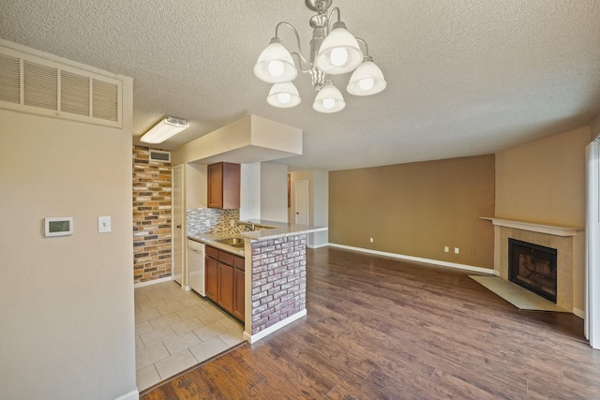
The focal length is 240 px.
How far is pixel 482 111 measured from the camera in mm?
2422

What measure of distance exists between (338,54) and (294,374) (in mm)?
2382

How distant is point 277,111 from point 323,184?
5061 mm

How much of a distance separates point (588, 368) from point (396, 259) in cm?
369

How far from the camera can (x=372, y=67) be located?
1138mm

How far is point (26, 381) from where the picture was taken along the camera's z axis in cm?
143

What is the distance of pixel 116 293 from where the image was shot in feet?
5.66

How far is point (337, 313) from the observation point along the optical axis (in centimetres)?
314

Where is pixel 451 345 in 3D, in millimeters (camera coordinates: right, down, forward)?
(1577, 1514, 2469)

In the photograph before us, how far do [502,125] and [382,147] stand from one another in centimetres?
160

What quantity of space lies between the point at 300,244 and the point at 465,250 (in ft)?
13.2

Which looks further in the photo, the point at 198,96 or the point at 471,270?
the point at 471,270

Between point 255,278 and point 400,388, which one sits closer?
point 400,388

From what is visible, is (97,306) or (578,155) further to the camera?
(578,155)

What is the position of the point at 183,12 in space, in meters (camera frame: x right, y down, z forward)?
(-0.55, -0.89, 1.12)

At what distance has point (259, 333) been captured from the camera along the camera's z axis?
255 centimetres

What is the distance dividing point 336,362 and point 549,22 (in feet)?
9.08

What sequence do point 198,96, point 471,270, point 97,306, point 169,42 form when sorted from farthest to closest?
1. point 471,270
2. point 198,96
3. point 97,306
4. point 169,42

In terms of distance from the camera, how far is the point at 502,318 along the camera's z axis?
9.87 ft

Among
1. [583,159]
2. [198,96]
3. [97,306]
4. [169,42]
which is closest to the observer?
[169,42]

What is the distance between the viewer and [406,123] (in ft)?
9.16

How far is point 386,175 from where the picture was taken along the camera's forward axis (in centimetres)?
615

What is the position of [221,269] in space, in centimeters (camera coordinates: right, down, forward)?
(-103, 91, 311)
